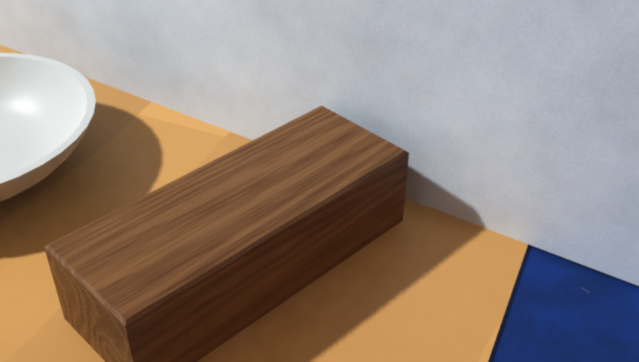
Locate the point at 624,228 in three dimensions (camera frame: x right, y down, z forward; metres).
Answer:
(0.091, 0.014, 0.227)

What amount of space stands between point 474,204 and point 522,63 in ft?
0.181

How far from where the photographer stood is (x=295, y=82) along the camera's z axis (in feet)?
0.886

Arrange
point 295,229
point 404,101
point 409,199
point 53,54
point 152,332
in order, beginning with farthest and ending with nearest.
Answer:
point 53,54 → point 409,199 → point 404,101 → point 295,229 → point 152,332

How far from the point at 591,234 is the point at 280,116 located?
4.58 inches

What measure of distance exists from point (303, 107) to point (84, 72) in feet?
0.387

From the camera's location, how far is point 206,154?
0.290 meters

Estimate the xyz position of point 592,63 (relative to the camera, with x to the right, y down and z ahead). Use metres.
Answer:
(0.074, -0.032, 0.206)

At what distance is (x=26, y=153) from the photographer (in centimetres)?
28.3

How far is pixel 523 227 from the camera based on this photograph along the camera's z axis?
0.248 metres

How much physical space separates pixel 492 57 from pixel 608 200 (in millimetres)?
55

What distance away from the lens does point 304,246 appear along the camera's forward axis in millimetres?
222

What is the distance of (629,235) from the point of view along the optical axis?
0.746 ft

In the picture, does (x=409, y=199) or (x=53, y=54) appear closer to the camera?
(x=409, y=199)

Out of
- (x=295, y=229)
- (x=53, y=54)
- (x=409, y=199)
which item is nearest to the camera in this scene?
(x=295, y=229)

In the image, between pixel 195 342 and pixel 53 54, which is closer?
pixel 195 342

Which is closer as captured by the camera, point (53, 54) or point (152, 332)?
point (152, 332)

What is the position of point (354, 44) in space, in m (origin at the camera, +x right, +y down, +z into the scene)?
(0.011, -0.044, 0.247)

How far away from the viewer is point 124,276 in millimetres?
195

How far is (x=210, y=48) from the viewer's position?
28.5cm

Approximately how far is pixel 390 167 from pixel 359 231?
0.074 ft

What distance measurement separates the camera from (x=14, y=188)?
9.68 inches

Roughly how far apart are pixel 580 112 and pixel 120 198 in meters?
0.155
